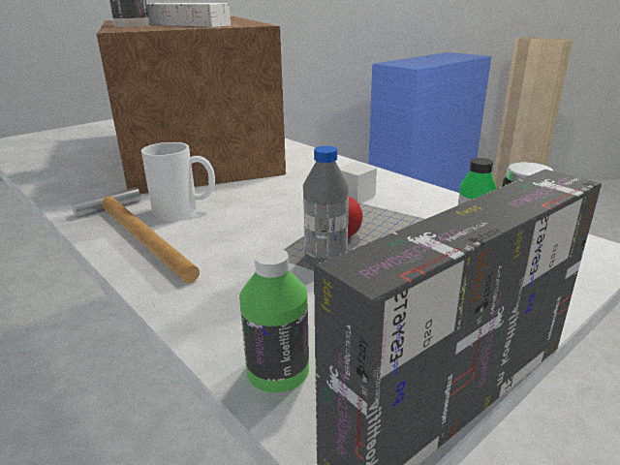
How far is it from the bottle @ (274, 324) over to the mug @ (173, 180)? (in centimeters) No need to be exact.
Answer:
They're about 43 cm apart.
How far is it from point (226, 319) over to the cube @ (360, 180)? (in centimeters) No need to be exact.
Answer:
They're about 39 cm apart.
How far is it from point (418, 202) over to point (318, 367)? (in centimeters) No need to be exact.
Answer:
They're about 57 cm apart.
